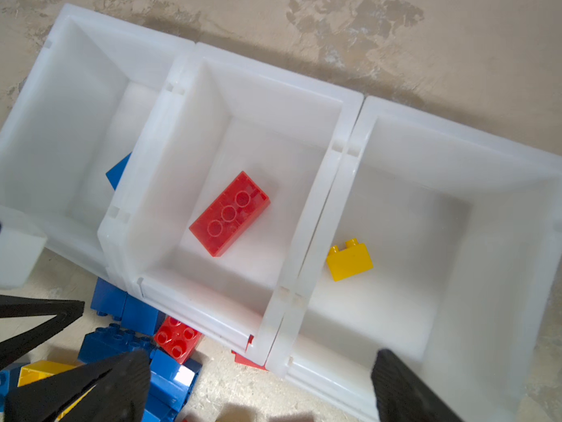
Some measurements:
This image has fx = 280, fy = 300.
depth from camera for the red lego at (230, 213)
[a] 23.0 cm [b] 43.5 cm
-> a
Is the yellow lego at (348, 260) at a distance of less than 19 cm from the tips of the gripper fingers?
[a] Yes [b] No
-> a
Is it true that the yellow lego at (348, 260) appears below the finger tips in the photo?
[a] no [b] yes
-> a
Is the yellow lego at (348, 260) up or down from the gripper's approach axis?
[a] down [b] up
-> a
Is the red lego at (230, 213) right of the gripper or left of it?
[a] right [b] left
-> b
